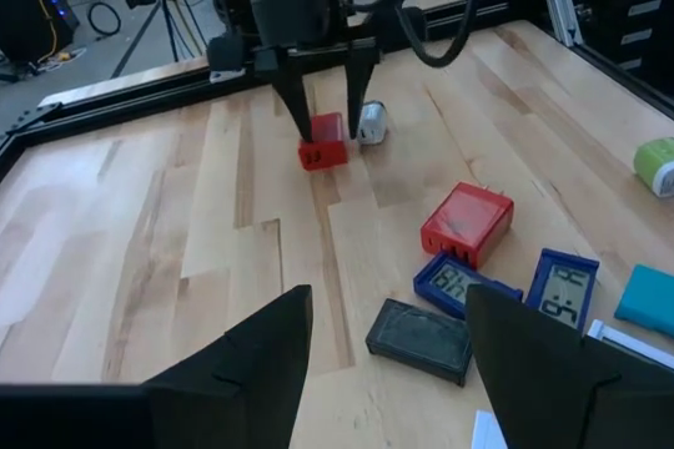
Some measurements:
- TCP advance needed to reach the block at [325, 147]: 30cm.
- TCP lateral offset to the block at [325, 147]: 4cm to the left.
